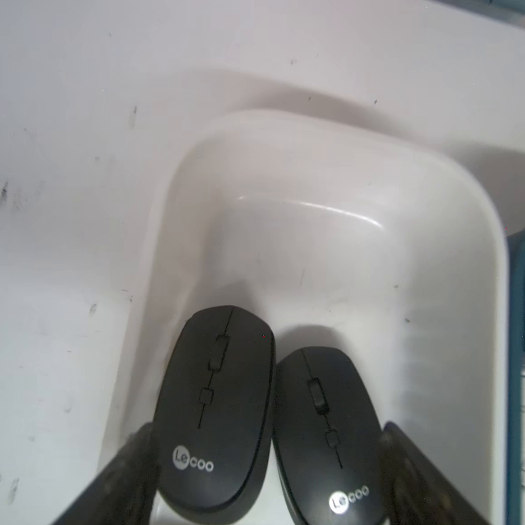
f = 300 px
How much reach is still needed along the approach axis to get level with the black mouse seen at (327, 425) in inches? 1.7 inches
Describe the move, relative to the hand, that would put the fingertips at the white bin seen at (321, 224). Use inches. 1.4 inches to the right, 0.8 inches up, 5.0 inches forward
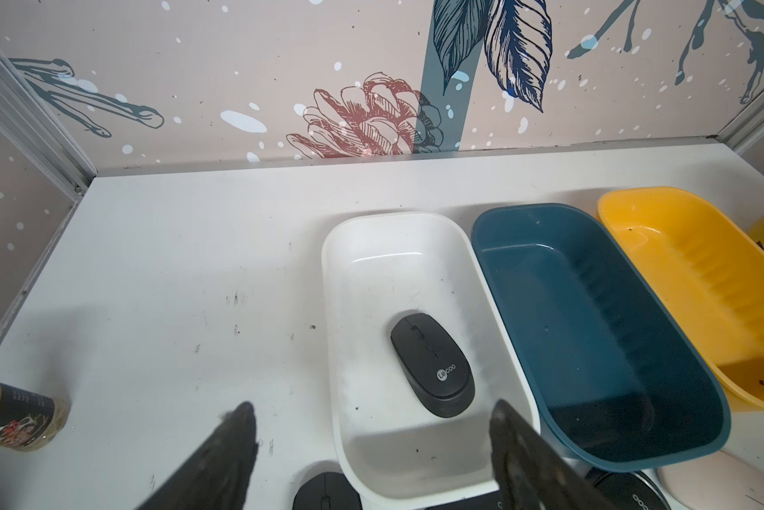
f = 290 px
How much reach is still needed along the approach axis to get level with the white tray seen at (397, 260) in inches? 10.5 inches
